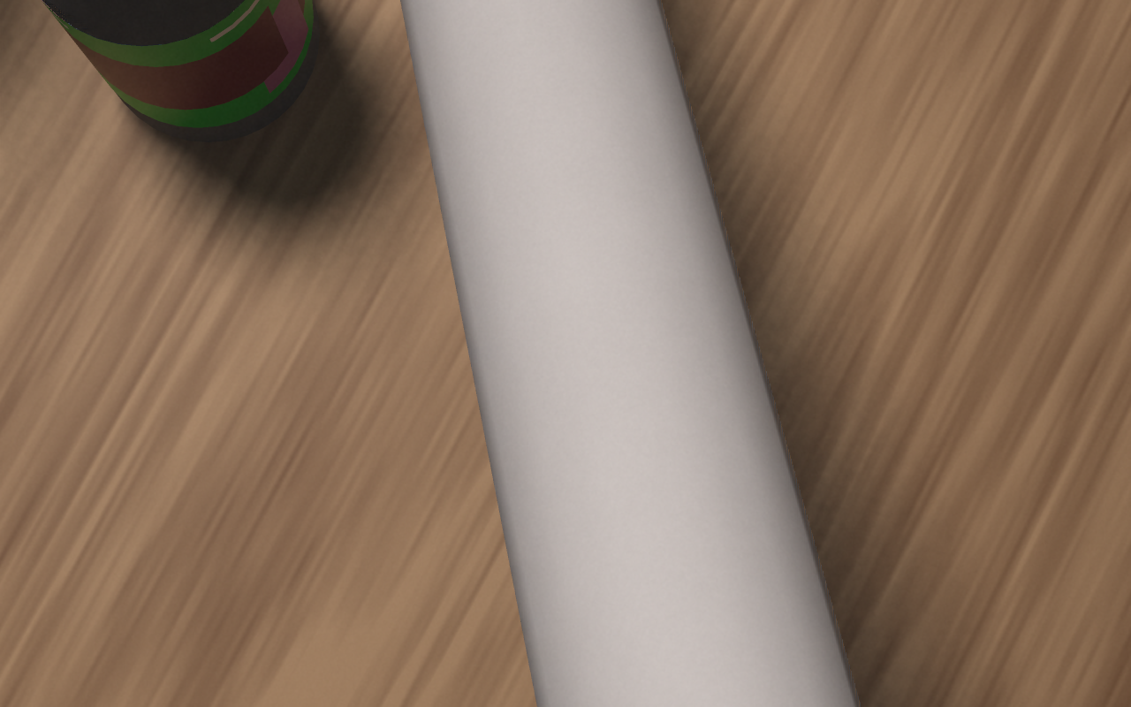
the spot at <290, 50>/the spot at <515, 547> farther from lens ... spot at <290, 50>
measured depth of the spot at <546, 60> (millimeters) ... 318
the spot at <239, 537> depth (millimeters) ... 484
